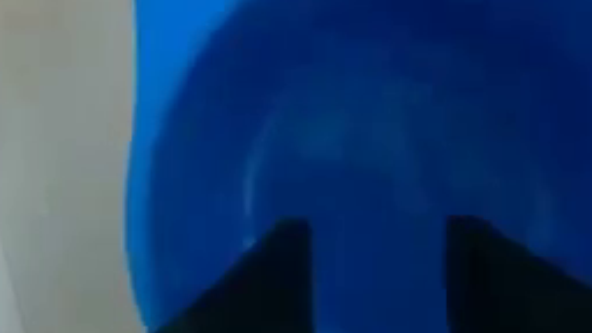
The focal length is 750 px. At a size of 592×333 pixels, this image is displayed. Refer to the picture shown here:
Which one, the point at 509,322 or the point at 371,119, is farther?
the point at 371,119

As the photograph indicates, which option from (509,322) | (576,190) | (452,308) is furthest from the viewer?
(576,190)

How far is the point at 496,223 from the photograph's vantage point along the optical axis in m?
0.13

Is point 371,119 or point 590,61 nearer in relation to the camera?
point 590,61

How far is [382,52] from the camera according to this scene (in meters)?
0.13

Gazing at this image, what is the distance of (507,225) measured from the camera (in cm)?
13.3

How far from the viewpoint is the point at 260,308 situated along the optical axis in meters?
0.08

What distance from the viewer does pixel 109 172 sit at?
0.14 m

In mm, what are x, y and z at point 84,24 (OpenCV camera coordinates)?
(-41, -28, 145)

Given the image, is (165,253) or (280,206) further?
(280,206)

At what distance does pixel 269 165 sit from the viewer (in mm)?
137

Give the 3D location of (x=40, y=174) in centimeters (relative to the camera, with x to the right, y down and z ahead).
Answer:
(-4.9, 0.1, 14.3)

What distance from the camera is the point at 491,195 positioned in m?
0.13

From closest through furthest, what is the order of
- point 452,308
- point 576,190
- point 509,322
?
point 509,322
point 452,308
point 576,190

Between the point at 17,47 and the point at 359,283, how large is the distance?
0.08m

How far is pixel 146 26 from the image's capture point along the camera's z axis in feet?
0.32

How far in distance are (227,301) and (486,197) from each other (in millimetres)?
70

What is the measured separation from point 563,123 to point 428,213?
0.03 m

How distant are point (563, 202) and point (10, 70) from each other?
0.345 feet

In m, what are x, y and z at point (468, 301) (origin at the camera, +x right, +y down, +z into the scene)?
(0.021, 0.016, 0.092)

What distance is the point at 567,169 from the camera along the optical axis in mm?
125

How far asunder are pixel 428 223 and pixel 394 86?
0.03 m
